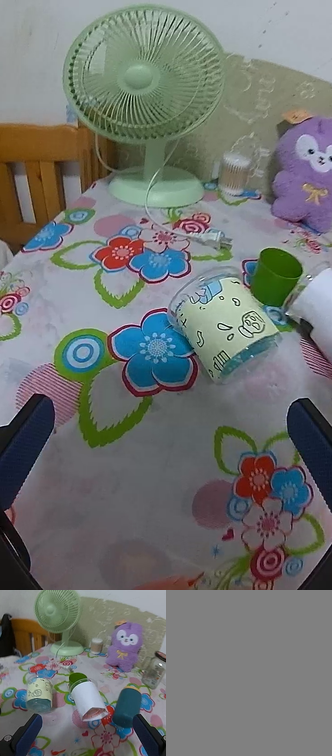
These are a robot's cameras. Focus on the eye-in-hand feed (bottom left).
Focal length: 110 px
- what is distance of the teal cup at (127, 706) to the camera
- 0.239 m
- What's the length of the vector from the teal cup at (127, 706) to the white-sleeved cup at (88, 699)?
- 0.096 m
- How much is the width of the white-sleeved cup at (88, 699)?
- 0.061 m
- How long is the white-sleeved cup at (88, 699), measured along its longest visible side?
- 0.110 m
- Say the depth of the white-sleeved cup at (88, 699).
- 0.226 m
